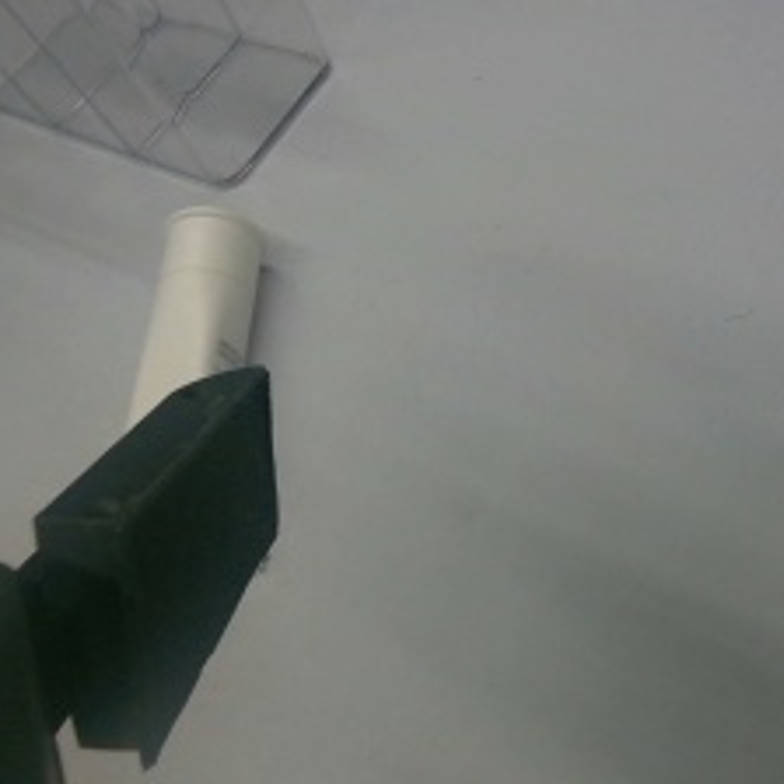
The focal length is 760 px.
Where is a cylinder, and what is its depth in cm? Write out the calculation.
Location: (197, 306)
Opposite edges: (152, 312), (248, 333)
Size in the image = √((248 - 152)² + (333 - 312)²) = 98 px
Real size ≈ 2.3 cm
Depth = focal length · real size / size in the image = 760 · 2.3 / 98 = 17.8 cm
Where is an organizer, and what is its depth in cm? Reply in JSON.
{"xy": [120, 61], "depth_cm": 19.2}
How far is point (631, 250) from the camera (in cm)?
19.1
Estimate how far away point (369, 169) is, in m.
0.22
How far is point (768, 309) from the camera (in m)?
0.17
